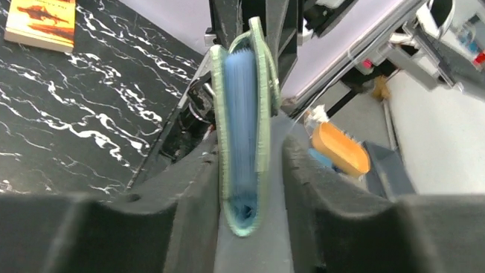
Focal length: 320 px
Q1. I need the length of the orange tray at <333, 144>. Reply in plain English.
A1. Around 0.195 m, longest side.

